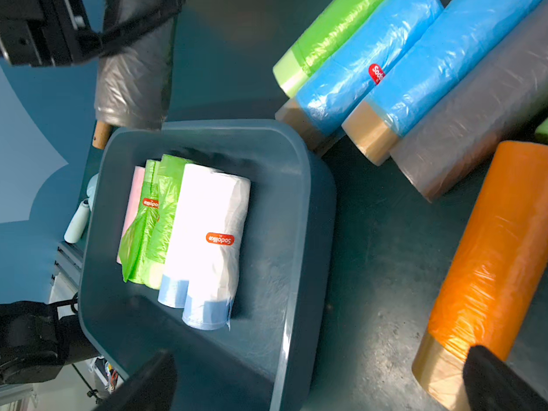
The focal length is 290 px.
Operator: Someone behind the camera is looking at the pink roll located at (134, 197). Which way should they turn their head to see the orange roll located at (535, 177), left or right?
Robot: Right.
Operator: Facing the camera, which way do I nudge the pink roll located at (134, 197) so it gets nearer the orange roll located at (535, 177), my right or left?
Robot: Left.
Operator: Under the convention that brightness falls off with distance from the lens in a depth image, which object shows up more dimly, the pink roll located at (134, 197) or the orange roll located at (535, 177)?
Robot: The pink roll.
